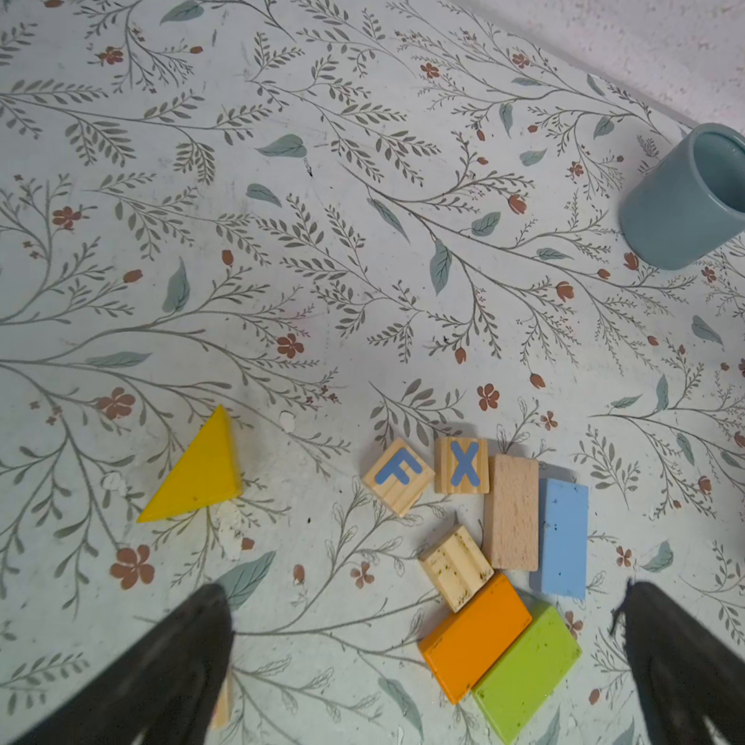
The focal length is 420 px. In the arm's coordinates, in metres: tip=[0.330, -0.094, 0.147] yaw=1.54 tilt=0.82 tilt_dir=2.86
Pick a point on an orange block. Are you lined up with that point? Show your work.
Orange block: at (473, 637)
Going straight down, the gripper lands at: (357, 556)
Error right in the image ≈ 0.060 m
Error up in the image ≈ -0.037 m
Image right, in the arm's axes = (cos(yaw), sin(yaw)) = (cos(1.54), sin(1.54)) = (0.031, 1.000)
Image up, in the arm's axes = (-sin(yaw), cos(yaw)) = (-1.000, 0.031)
Move = error right × image right + error up × image up = 0.060 × (0.031, 1.000) + (-0.037) × (-1.000, 0.031) = (0.039, 0.059) m
Target = tip + move = (0.330, -0.094) + (0.039, 0.059) = (0.369, -0.035) m
Length of the move = √(0.039² + 0.059²) = 0.071 m
Lined up (within 0.02 m)? 0.071 ≥ 0.02, so no
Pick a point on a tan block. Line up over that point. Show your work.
Tan block: at (510, 505)
Going straight down, the gripper lands at: (357, 556)
Error right in the image ≈ 0.086 m
Error up in the image ≈ 0.025 m
Image right, in the arm's axes = (cos(yaw), sin(yaw)) = (cos(1.54), sin(1.54)) = (0.031, 1.000)
Image up, in the arm's axes = (-sin(yaw), cos(yaw)) = (-1.000, 0.031)
Move = error right × image right + error up × image up = 0.086 × (0.031, 1.000) + 0.025 × (-1.000, 0.031) = (-0.022, 0.087) m
Target = tip + move = (0.330, -0.094) + (-0.022, 0.087) = (0.308, -0.007) m
Length of the move = √((-0.022)² + 0.087²) = 0.090 m
Lined up already (within 0.02 m)? 0.090 ≥ 0.02, so no
